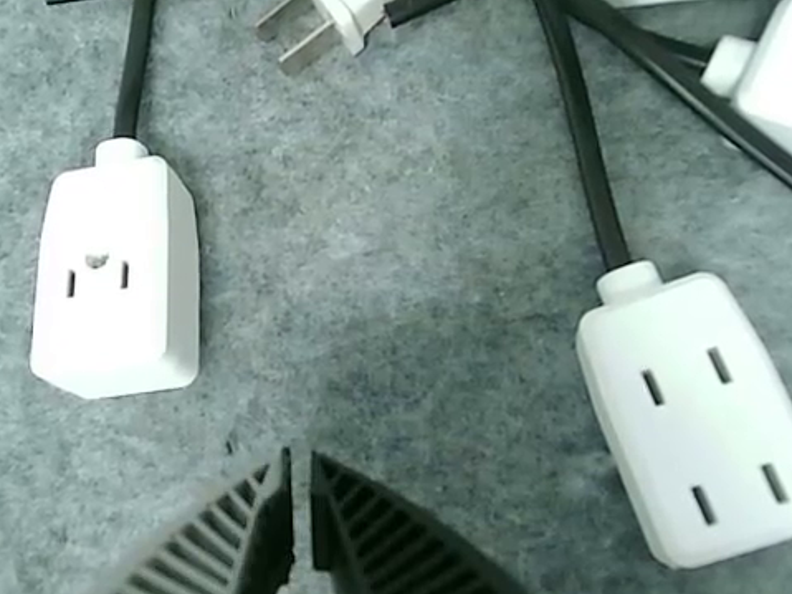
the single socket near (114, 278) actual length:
58 millimetres
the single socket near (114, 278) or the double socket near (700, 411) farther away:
the single socket
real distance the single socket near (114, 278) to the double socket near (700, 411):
115 millimetres
